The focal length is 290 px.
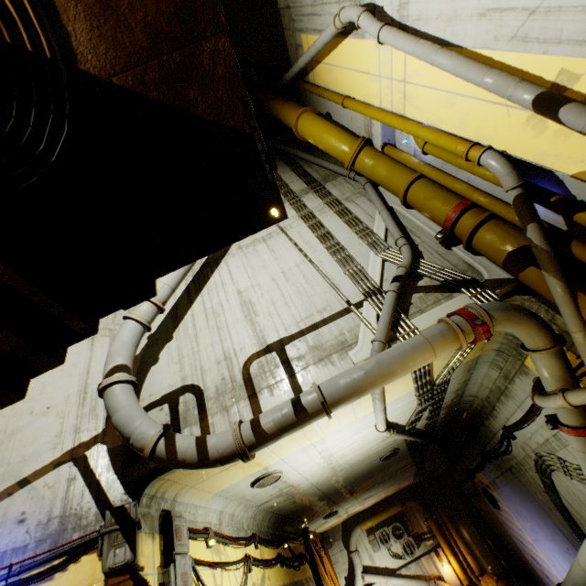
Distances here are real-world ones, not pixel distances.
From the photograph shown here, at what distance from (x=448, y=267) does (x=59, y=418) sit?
8613 mm

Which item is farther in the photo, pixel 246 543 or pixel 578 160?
pixel 246 543

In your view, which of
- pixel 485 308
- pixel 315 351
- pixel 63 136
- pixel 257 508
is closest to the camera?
pixel 63 136

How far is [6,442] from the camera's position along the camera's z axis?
5.21 metres

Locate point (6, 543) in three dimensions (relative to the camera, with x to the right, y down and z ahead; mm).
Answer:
(-4192, 3669, 4293)

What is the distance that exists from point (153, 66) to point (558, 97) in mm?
4456

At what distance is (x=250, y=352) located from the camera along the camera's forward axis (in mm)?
6418

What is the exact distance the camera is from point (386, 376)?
481cm

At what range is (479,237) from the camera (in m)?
5.89

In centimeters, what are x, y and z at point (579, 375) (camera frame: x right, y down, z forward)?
(521, 151, 534)

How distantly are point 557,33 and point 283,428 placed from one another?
20.9 ft

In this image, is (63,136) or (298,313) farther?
(298,313)

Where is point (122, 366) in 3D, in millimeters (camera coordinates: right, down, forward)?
(-3285, 1418, 5637)

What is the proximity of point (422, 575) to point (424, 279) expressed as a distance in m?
18.6

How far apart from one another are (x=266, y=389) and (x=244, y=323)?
1.83 meters

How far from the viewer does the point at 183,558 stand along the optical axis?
17.3 ft

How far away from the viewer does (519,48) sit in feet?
13.0

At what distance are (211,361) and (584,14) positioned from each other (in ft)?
24.8

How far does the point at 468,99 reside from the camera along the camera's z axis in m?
5.01

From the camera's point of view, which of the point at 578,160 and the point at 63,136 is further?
the point at 578,160

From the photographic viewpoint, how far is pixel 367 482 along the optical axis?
42.5 ft

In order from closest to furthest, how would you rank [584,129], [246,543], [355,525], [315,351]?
[584,129]
[315,351]
[246,543]
[355,525]

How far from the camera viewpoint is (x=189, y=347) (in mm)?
6961
